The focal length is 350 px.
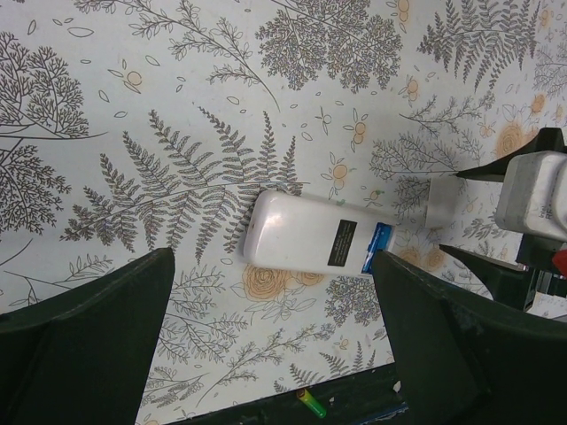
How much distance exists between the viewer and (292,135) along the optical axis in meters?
0.245

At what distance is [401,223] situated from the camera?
1.035ft

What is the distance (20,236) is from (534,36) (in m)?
0.453

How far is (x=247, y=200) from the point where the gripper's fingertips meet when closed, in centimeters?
9.9

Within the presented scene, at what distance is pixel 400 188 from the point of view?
0.994 ft

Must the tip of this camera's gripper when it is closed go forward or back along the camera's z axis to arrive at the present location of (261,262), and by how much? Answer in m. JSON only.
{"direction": "forward", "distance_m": 0.089}

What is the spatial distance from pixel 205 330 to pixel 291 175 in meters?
0.129

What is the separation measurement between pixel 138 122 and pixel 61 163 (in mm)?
47

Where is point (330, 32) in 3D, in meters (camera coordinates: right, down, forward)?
(0.037, -0.126, 0.237)

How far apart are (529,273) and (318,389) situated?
206 mm

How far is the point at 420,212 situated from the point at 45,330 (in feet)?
1.026

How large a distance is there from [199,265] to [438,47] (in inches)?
10.13

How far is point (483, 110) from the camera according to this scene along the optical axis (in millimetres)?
326

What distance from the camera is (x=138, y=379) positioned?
0.373 feet

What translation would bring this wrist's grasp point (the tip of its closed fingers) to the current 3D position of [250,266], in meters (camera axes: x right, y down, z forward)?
(-0.018, 0.019, 0.107)

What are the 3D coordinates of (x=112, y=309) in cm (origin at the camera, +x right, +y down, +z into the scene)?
(-4.5, 2.6, 9.5)

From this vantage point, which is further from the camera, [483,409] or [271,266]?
[271,266]

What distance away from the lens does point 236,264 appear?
0.823 ft

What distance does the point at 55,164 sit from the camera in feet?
0.610

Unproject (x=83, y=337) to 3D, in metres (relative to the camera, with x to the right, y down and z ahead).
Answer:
(-0.046, 0.029, 0.081)

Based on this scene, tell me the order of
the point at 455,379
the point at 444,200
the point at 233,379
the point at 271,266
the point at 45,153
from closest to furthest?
the point at 455,379 → the point at 45,153 → the point at 271,266 → the point at 233,379 → the point at 444,200

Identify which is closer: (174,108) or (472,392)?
(472,392)

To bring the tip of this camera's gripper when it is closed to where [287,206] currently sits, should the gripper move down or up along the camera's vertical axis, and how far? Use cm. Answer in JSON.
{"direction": "up", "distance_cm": 2.4}

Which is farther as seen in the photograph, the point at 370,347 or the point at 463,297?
the point at 370,347

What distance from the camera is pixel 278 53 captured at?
8.86 inches

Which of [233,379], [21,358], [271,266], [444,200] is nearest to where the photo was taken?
[21,358]

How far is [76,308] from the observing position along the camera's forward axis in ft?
0.271
